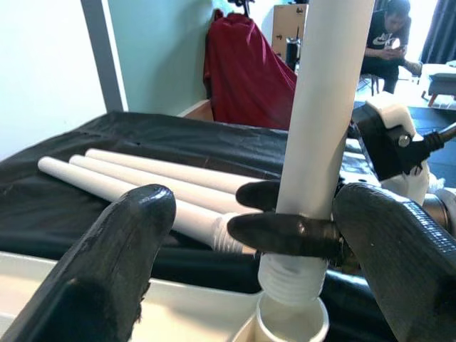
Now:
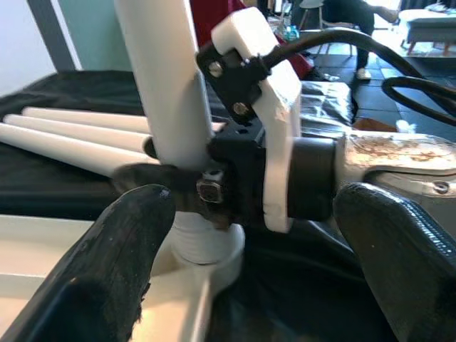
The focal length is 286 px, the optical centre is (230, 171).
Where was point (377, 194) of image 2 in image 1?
on the gripper
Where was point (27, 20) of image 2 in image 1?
[89, 65]
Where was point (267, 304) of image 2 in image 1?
out of view
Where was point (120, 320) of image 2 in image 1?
on the gripper
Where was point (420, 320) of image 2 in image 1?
on the gripper
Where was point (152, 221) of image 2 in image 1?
on the gripper
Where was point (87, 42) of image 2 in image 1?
[135, 84]
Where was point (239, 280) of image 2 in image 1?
out of view
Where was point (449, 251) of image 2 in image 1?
on the gripper
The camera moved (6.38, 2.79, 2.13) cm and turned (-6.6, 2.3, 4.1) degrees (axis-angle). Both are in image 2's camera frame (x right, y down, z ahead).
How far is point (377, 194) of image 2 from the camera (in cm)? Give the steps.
In image 1: it moves with the camera, so can't triangulate
Depth ~ 8.2 cm
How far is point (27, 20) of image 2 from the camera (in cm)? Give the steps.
In image 1: (89, 65)
Lens distortion: small
With the camera's turn undone = (89, 65) rotated by (6.6, -2.3, -4.1) degrees = (58, 35)
Shift in x = 58 - 27 = 31 px
Pixels from centre = 58 - 230 = -172 px
Depth = (focal length * move right - pixels from centre * move ahead) / shift = (286 * 6.38 - (-172) * 2.13) / 31 = (1824.68 - (-366.36)) / 31 = 2191.04 / 31 = 70.7 cm
